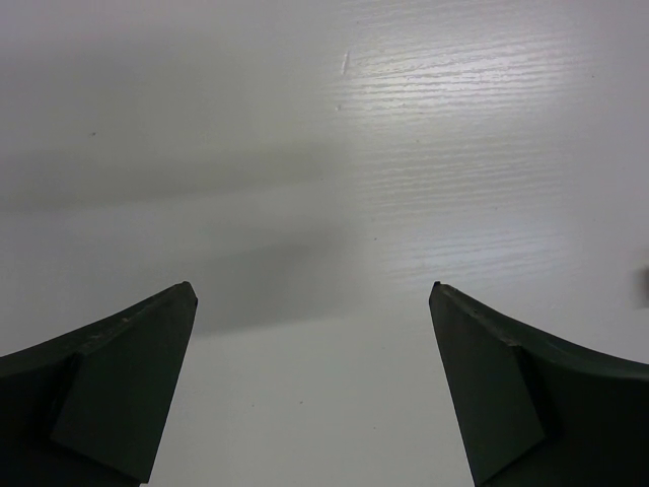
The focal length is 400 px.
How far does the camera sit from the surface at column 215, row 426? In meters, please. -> 0.256
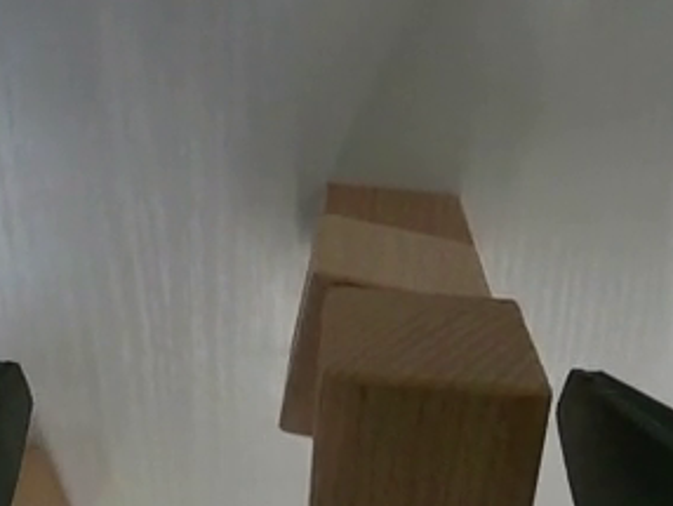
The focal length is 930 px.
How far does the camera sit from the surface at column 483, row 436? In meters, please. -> 0.121
